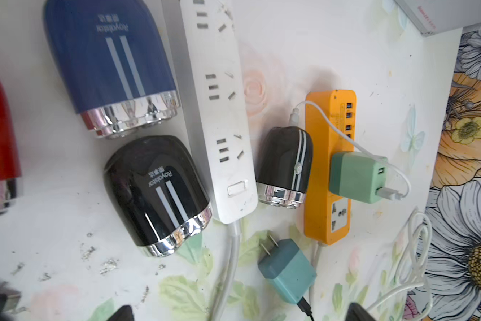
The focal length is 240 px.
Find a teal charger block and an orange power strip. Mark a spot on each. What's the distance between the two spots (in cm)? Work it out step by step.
Teal charger block: at (287, 269), depth ≈ 24.7 cm
Orange power strip: at (328, 208), depth ≈ 26.3 cm
Difference in the image plane ≈ 7.4 cm
Depth difference = 26.3 − 24.7 = 1.6 cm
Straight-line distance = √(difference in the image plane² + depth difference²) = √(7.4² + 1.6²) = 7.6 cm
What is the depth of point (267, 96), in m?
0.23
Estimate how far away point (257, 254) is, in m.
0.25
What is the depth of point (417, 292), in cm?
61.1
